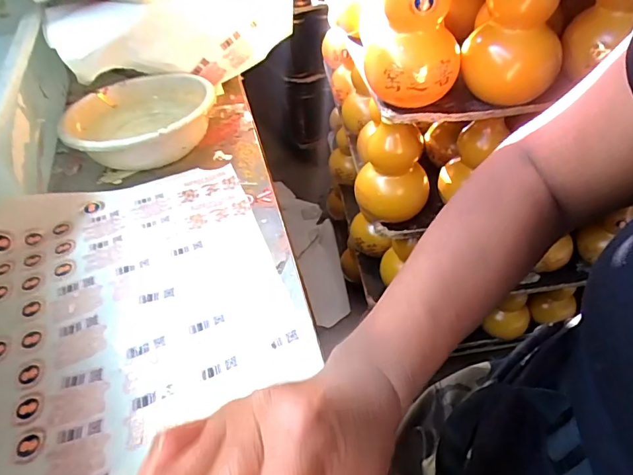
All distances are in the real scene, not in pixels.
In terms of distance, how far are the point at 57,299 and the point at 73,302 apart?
1.9 centimetres

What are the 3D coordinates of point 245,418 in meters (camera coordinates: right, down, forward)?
(-0.027, 0.069, 0.175)

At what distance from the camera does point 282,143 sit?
1.498 meters

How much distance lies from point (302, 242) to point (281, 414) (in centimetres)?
113.3

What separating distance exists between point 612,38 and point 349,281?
27.28 inches

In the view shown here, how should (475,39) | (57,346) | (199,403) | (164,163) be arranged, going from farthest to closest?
(164,163) → (475,39) → (57,346) → (199,403)

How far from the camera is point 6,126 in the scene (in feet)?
1.507

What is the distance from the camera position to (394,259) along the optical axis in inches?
29.69

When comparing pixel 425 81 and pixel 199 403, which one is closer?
pixel 199 403

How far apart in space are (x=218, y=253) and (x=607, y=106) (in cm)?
35.8

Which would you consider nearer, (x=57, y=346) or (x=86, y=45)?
(x=57, y=346)

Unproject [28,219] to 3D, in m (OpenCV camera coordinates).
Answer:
(-0.309, -0.019, 0.509)

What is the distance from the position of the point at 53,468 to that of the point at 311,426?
283 millimetres

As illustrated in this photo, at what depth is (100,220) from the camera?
0.524 metres

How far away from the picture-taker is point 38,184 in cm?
54.7

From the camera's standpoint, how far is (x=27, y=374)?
0.403m

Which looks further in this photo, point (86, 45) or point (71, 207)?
point (86, 45)

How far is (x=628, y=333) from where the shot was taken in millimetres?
186

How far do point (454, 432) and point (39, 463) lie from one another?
310 millimetres

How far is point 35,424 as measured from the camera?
0.373 m

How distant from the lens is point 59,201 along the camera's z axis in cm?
52.9

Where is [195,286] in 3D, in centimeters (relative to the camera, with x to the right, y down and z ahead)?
(-11.5, 4.7, 44.2)

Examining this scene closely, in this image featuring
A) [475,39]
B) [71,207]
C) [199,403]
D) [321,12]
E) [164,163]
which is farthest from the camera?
[321,12]
